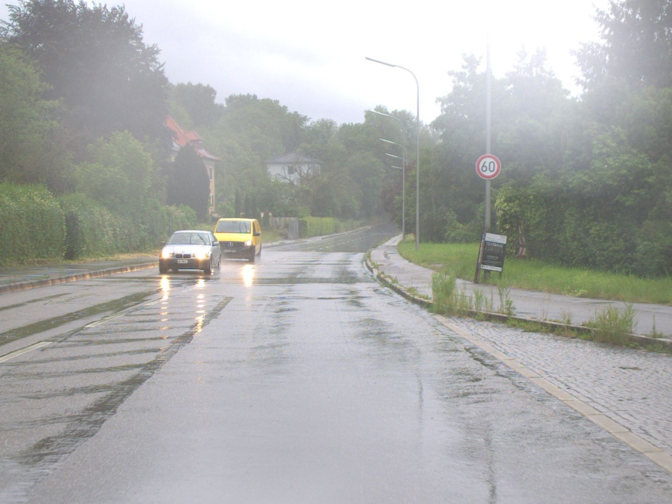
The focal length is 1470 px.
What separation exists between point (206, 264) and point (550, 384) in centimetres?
3336

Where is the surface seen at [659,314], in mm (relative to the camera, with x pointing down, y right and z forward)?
(958, 4983, 22799)

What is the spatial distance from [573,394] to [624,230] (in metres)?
25.0

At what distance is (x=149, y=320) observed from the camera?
2205cm

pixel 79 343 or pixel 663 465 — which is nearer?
pixel 663 465

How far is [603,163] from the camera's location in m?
39.6

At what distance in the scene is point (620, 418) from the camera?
38.4ft

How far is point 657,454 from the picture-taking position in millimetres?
9826

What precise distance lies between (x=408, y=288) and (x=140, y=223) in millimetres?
34145

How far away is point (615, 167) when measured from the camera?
121 feet

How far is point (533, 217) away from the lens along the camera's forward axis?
1964 inches

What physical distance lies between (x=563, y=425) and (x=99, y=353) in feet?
22.6

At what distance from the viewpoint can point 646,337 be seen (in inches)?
771

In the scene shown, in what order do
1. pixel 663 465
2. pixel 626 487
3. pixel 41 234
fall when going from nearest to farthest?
1. pixel 626 487
2. pixel 663 465
3. pixel 41 234

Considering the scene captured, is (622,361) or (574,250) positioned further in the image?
(574,250)

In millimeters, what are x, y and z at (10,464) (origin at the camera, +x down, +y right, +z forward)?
(1276, -1961, 8838)

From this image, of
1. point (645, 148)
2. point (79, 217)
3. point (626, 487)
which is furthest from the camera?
point (79, 217)

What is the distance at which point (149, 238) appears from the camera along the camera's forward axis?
70.1 meters

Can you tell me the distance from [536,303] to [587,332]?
495cm

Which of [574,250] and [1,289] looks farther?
[574,250]

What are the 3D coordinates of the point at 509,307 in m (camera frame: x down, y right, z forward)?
(0.91, 2.87, 24.37)

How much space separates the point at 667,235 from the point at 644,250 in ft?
10.7

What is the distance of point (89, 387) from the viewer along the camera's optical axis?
13032mm
